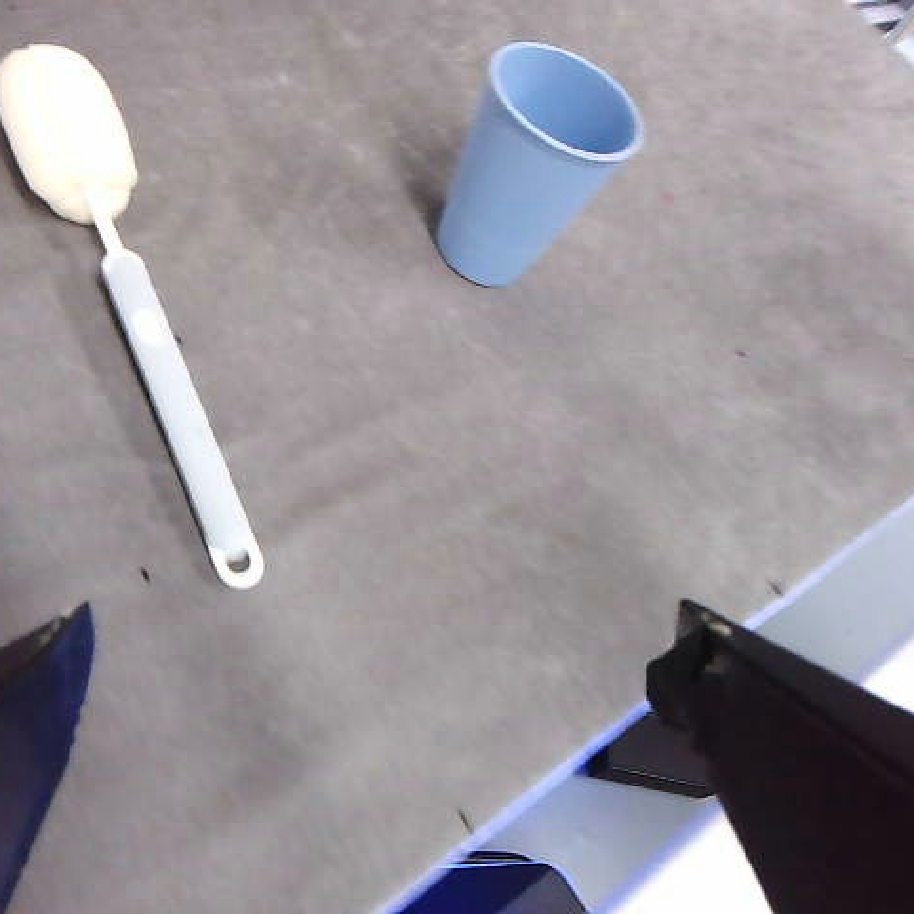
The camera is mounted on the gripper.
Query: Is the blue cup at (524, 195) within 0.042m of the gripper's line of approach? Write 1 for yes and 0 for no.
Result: 0
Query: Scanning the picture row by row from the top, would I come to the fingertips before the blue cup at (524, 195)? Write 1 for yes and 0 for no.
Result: 0
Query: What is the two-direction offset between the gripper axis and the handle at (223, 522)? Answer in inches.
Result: 2.6in left and 3.0in down
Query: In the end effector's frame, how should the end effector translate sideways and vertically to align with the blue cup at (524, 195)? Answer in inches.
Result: 2.8in right and 1.7in up
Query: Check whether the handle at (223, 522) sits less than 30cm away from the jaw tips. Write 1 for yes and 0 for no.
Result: 1
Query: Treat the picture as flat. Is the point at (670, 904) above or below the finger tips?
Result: below
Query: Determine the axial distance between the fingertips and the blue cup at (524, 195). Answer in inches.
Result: 13.4in
